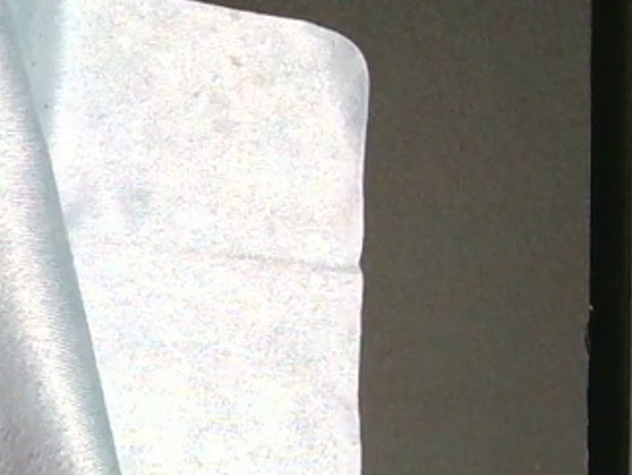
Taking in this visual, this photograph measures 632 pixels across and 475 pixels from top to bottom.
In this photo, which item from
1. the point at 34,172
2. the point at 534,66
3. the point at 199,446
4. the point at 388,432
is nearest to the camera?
the point at 34,172

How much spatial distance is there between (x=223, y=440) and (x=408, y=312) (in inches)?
2.00

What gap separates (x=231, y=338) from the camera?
168 millimetres

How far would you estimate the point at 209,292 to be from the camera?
16.7 centimetres

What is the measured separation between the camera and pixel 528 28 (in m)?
0.22

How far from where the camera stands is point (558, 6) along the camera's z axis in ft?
0.74

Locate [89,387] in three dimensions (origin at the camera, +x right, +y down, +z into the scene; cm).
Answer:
(-2.8, 1.8, 10.1)

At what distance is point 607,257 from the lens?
8.69 inches

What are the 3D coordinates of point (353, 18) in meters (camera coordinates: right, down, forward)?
(0.007, -0.048, 0.195)

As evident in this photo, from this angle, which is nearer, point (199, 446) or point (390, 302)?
point (199, 446)

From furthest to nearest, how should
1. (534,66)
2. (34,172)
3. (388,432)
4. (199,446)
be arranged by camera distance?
1. (534,66)
2. (388,432)
3. (199,446)
4. (34,172)

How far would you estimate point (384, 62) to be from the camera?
0.20m

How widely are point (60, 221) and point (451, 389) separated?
0.366 feet

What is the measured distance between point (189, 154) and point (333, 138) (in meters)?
0.03

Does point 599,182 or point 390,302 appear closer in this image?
point 390,302

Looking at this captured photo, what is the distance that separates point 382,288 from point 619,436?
7.1cm

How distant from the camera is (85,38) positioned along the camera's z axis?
16.4 centimetres

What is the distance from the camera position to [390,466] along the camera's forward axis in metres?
0.18

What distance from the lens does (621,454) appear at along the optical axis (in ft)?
0.70

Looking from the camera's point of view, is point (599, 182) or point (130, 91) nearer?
point (130, 91)

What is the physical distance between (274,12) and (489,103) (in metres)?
0.06

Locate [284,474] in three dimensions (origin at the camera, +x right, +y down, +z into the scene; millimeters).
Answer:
(-7, 47, 170)

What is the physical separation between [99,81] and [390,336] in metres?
0.08
